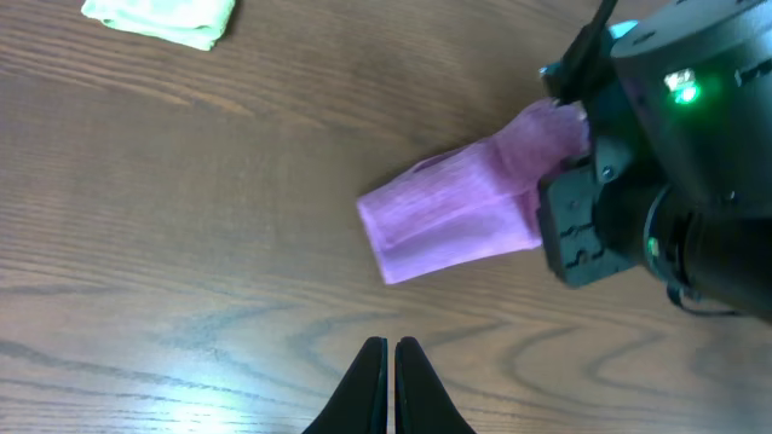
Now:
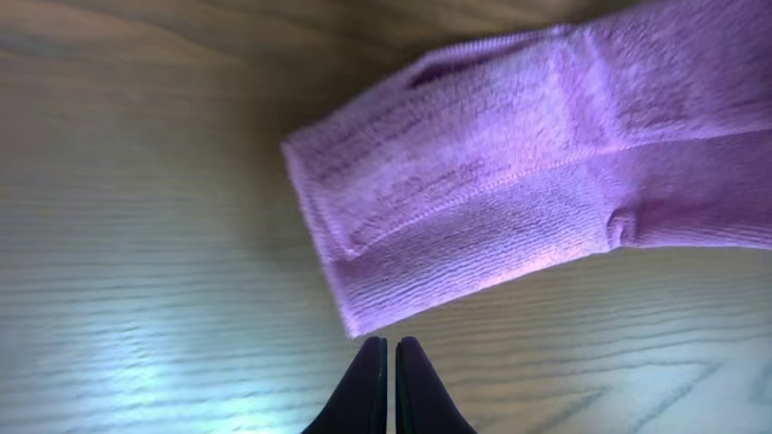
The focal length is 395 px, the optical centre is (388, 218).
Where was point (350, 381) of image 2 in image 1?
on the gripper
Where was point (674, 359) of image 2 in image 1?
[625, 321]
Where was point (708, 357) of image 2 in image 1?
[651, 327]
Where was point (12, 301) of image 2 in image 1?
[318, 213]
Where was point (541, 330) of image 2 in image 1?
[535, 279]
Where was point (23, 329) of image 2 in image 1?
[319, 224]
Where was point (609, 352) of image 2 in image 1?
[578, 304]
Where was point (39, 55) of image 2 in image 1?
[343, 133]
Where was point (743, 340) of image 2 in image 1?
[677, 323]
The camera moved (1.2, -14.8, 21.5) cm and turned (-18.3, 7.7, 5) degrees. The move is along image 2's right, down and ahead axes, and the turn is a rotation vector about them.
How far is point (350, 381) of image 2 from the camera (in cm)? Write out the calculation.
In image 1: it moves with the camera, so can't triangulate
Depth ≈ 7.0 cm
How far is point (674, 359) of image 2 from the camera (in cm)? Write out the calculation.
In image 1: (625, 321)
Lens distortion: small
Without the rotation = (625, 321) rotated by (18.3, -7.7, -5) degrees = (555, 173)
Disparity in y = 173 - 359 = -186 px
Pixels from centre = 173 - 218 = -45 px
Depth = (focal length * move down - pixels from centre * move ahead) / disparity = (395 * (-14.8) - (-45) * 21.5) / (-186) = (-5846 - (-967.5)) / (-186) = -4878.5 / (-186) = 26.2 cm
